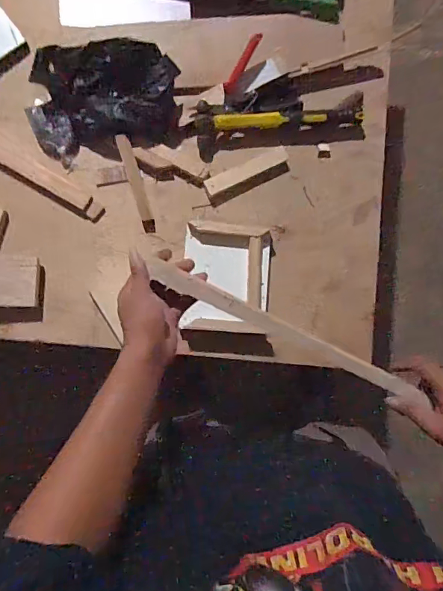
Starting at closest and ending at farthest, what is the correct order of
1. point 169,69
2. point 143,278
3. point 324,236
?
point 143,278, point 169,69, point 324,236

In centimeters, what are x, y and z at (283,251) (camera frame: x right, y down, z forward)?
(10.6, -7.6, 73.0)

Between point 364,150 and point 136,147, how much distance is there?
0.379 metres

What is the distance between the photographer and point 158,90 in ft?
2.212

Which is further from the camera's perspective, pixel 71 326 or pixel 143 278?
pixel 71 326

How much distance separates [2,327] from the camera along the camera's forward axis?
663 millimetres

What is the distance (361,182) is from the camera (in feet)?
2.330

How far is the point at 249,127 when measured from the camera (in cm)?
71.0

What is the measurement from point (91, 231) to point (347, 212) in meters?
0.430

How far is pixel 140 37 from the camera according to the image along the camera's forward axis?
663mm

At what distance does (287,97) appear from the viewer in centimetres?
70.1

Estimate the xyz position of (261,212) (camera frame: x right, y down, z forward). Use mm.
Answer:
(67, -141, 721)

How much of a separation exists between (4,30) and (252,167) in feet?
1.502

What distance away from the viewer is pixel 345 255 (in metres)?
0.737

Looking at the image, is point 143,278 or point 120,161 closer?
point 143,278

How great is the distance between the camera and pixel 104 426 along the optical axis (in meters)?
0.437

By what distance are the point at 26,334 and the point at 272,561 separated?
0.517 m

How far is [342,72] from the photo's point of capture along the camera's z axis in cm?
71.5

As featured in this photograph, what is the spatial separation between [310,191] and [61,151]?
41.7cm

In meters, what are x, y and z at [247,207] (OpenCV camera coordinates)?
(0.044, -0.150, 0.717)

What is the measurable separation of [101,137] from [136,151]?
2.30 inches

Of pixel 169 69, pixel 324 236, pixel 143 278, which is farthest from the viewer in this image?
pixel 324 236

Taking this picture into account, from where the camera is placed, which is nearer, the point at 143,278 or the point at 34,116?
the point at 143,278
